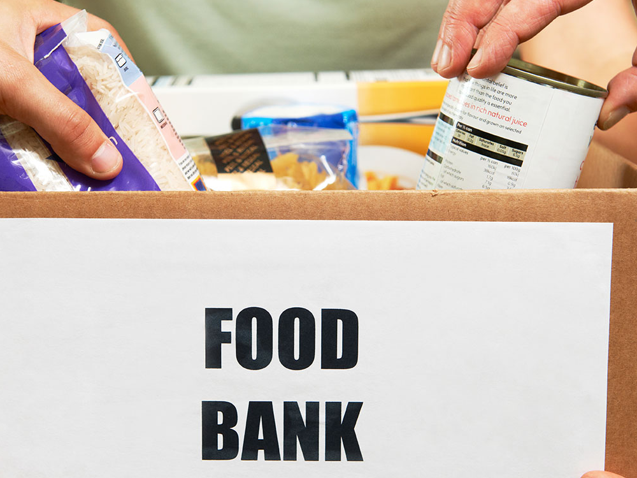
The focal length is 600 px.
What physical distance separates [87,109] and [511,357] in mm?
350

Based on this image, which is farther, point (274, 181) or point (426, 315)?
point (274, 181)

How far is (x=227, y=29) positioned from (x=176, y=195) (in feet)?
1.82

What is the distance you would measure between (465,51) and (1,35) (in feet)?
1.11

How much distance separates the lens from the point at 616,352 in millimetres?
407

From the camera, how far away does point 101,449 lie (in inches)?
15.8

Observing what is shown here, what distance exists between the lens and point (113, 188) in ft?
1.48

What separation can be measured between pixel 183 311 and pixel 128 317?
0.12 feet

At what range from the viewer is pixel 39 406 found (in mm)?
396

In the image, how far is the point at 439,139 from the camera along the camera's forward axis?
0.50 meters

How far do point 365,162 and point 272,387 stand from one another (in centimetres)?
38

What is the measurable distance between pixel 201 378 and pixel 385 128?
0.42 metres

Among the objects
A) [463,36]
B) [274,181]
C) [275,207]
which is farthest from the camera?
[274,181]

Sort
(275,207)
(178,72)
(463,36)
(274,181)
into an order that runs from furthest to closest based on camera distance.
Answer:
1. (178,72)
2. (274,181)
3. (463,36)
4. (275,207)

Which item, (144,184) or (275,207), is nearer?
(275,207)

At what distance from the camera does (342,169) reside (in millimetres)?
681

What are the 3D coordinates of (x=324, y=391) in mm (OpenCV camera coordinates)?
(4, 101, 404)

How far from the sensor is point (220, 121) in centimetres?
71

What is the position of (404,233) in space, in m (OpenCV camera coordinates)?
(0.06, 0.00, 0.39)

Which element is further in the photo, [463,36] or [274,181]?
[274,181]

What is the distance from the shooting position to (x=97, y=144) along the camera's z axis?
42cm

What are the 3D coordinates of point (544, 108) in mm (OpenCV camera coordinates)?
(159, -92, 429)

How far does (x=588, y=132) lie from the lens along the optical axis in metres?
0.44
